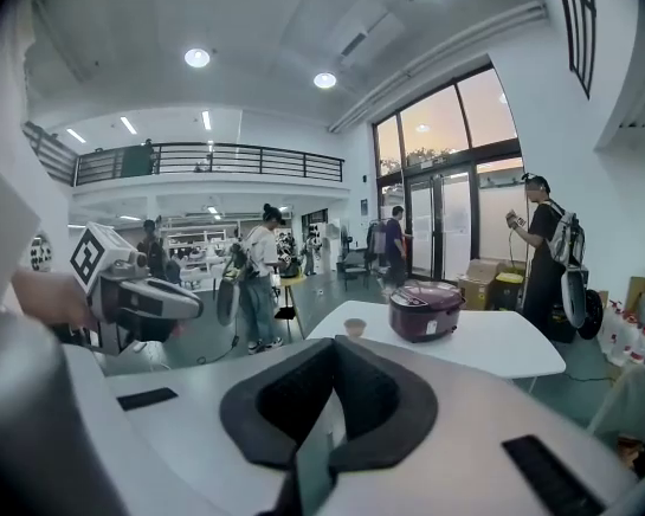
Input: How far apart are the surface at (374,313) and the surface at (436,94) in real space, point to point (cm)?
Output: ~468.5 cm.
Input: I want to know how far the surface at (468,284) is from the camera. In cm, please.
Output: ~218.7 cm.
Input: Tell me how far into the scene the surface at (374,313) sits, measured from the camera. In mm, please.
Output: ~1067 mm.
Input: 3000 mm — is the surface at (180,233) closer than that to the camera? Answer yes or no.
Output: No.
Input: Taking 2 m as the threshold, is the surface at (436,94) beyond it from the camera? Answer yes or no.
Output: Yes.
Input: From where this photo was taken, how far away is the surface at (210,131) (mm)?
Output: ~4488 mm.
